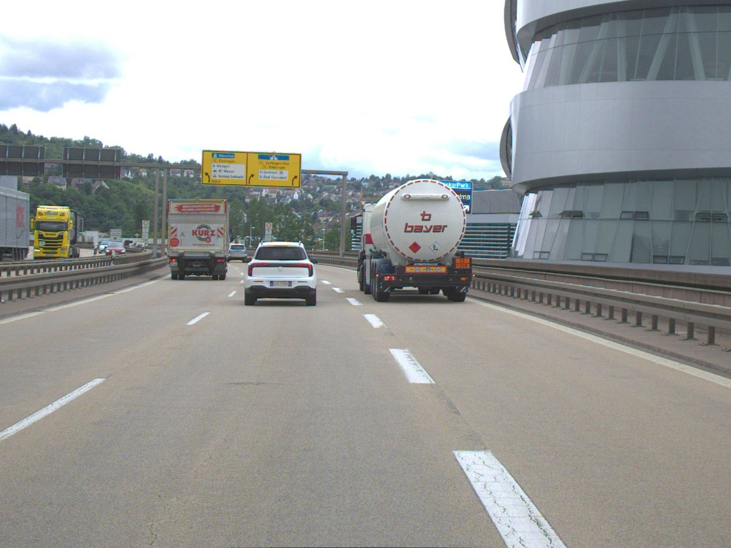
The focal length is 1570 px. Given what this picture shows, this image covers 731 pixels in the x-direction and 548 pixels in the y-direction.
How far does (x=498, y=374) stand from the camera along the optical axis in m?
19.0

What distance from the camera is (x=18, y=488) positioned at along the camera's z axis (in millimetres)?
9740

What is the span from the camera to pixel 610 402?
1578 cm

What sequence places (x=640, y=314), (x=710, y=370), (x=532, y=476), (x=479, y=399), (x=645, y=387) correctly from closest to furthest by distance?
1. (x=532, y=476)
2. (x=479, y=399)
3. (x=645, y=387)
4. (x=710, y=370)
5. (x=640, y=314)

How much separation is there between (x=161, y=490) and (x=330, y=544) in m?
2.02

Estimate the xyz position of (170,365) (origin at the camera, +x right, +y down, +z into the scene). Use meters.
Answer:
(-2.46, 1.15, 19.77)

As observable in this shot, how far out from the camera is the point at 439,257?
137 feet

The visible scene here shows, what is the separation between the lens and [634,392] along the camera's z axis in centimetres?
1686

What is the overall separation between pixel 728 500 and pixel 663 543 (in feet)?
5.25

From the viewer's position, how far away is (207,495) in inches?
376

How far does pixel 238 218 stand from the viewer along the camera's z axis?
67.5 metres

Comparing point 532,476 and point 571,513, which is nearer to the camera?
point 571,513

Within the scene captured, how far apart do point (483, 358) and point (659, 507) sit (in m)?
12.1

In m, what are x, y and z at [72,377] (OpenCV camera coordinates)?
(-3.37, 1.18, 17.92)

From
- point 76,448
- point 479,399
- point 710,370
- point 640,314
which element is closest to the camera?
point 76,448

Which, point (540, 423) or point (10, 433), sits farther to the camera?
point (540, 423)

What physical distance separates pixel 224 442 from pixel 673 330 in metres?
16.8

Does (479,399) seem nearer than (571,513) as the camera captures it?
No

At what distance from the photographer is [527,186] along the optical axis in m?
75.1

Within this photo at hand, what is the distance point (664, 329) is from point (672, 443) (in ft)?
50.5

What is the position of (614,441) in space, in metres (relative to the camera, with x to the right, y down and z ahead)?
(2.01, 1.34, 12.66)

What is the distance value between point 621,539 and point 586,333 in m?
19.6

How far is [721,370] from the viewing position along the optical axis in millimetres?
19628
